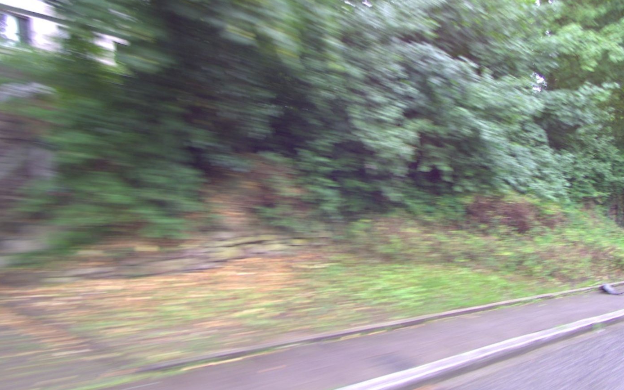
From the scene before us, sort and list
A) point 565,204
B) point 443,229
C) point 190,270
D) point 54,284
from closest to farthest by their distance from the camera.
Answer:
point 54,284 < point 190,270 < point 443,229 < point 565,204

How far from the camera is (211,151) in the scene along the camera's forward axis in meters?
7.12

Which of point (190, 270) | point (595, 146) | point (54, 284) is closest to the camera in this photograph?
point (54, 284)

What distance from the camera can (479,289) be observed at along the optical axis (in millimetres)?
7248

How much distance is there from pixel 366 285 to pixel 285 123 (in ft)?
12.7

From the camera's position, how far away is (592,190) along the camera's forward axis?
13540mm

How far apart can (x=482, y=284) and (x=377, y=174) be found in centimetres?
303

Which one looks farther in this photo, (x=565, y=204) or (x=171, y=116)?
(x=565, y=204)

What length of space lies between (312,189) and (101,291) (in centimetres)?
372

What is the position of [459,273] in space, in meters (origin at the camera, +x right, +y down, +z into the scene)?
(2.68, 1.37, 7.98)

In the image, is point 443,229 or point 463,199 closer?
point 443,229

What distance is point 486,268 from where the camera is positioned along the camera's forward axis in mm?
8718

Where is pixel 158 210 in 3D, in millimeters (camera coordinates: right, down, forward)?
(-2189, 214, 6428)

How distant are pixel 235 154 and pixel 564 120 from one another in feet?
32.5

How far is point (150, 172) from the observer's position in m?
6.32

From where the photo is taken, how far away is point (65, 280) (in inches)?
237

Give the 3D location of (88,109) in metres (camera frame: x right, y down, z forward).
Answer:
(-2.83, -1.03, 5.83)

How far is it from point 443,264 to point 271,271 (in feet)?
11.7

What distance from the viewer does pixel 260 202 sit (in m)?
7.56

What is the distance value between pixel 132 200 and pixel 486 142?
7508mm

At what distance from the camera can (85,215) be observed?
6363 mm

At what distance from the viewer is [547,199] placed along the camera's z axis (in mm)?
11189

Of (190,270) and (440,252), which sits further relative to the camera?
(440,252)
